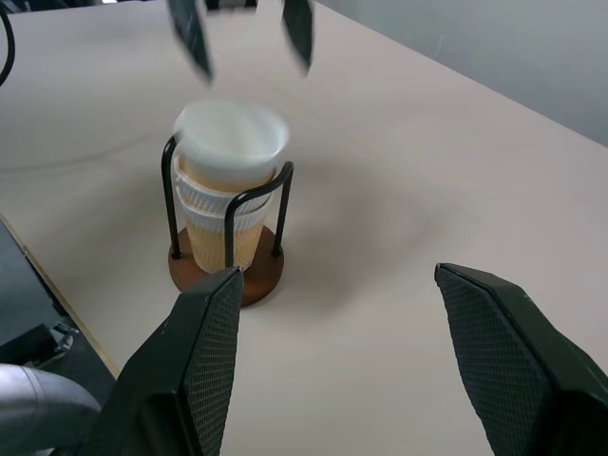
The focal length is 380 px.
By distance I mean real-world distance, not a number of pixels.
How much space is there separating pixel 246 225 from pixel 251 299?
75 millimetres

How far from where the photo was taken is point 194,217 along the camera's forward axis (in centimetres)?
26.4

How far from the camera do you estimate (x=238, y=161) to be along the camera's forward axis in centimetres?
22.8

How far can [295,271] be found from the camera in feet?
1.126

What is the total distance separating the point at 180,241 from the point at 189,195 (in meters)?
0.099

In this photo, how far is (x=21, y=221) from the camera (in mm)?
337

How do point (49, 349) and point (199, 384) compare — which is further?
point (49, 349)

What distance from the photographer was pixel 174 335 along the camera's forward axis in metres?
0.067

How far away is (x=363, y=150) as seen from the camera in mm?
490

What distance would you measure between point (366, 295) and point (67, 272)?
0.255 meters

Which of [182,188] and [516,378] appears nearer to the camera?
[516,378]

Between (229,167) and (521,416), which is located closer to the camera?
(521,416)

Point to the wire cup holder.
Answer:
(268, 270)

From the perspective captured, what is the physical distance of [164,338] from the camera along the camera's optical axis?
0.219ft

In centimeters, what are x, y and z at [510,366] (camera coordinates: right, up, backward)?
(3.8, -2.5, -6.8)

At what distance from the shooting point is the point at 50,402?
0.429 m

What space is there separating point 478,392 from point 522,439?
0.048ft

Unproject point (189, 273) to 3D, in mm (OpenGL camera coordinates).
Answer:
(-94, -37, -319)
